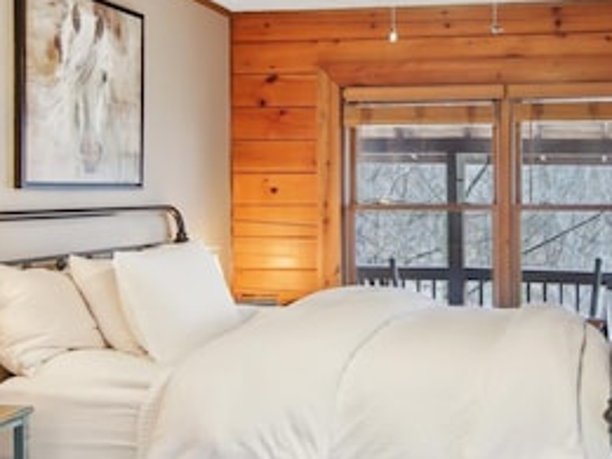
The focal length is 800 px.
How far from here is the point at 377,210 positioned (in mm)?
5027

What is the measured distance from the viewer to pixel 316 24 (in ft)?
16.4

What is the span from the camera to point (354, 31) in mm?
4916

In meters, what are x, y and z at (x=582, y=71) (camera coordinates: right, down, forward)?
(1.62, -0.93, 4.44)

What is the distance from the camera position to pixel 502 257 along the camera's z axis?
471cm

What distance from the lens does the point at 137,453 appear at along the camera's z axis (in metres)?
2.83

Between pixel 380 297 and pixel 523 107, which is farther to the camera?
pixel 523 107

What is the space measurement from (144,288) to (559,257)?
99.4 inches

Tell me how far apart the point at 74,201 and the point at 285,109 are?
1686mm

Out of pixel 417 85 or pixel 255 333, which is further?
pixel 417 85

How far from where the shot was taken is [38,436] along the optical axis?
2.96 m

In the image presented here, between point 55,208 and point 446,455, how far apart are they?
2.12 metres

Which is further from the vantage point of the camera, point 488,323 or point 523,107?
point 523,107

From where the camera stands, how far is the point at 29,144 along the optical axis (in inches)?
138

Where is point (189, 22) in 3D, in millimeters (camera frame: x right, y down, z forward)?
(-643, -1194, 4723)

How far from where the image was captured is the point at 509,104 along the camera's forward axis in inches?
183

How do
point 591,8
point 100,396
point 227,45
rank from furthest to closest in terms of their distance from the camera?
point 227,45, point 591,8, point 100,396

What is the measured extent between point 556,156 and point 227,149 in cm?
208

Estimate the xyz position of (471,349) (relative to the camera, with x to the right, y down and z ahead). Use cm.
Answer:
(57, 41, 272)

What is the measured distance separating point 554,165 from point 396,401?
8.37 feet

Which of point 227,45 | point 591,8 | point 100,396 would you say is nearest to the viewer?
point 100,396

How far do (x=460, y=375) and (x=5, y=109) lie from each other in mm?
2091

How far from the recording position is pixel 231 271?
5310 millimetres
